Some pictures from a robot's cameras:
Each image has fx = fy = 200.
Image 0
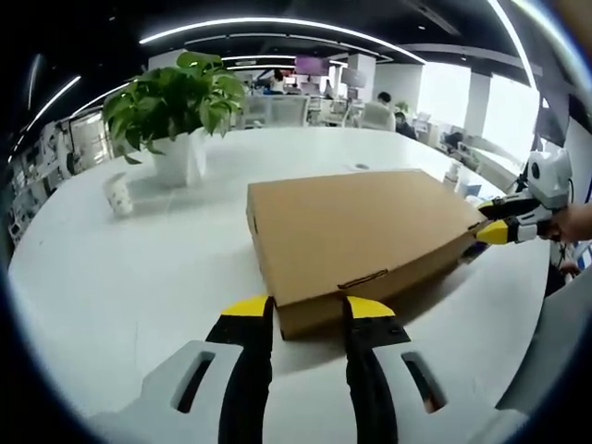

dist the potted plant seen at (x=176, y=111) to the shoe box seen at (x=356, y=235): 38.6 centimeters
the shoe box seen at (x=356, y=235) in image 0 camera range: 15.8 centimeters
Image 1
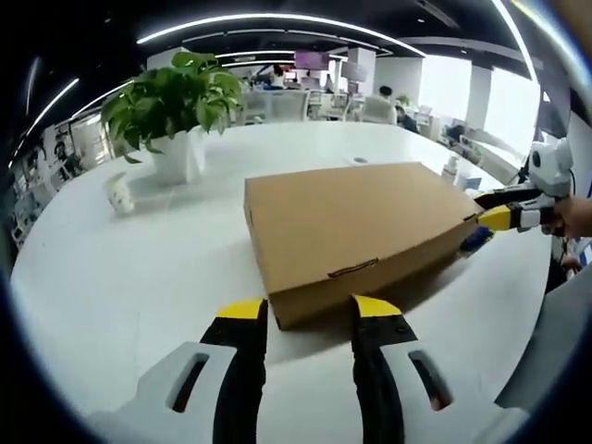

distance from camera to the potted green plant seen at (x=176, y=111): 28.8 centimeters
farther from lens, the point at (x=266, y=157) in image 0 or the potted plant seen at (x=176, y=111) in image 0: the point at (x=266, y=157) in image 0
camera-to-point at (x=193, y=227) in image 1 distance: 29.0 centimeters
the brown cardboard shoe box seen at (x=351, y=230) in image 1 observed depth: 16.1 centimeters
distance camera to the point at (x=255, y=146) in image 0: 66.2 centimeters
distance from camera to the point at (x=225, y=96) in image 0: 38.5 centimeters
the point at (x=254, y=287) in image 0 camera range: 21.4 centimeters
